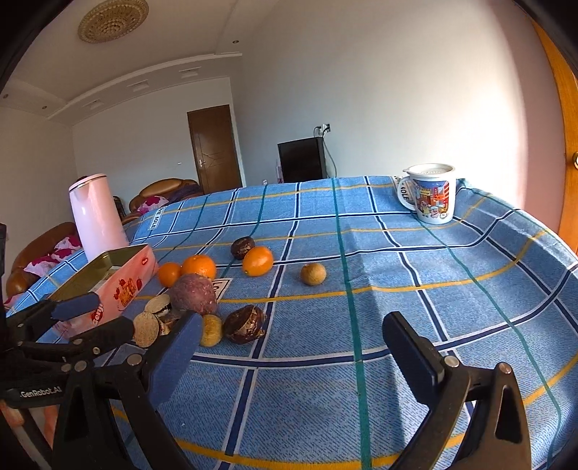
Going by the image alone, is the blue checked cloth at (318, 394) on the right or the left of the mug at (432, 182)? left
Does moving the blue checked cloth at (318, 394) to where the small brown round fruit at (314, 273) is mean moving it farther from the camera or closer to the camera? farther
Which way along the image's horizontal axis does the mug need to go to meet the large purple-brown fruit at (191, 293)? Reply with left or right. left
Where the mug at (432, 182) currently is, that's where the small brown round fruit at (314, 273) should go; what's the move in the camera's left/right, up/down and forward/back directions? 208 mm to the right, 135 mm up, 70 mm forward
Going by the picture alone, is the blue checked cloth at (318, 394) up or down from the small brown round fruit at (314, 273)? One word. down
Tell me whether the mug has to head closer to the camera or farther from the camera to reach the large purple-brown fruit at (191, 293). closer
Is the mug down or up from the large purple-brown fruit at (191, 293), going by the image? up
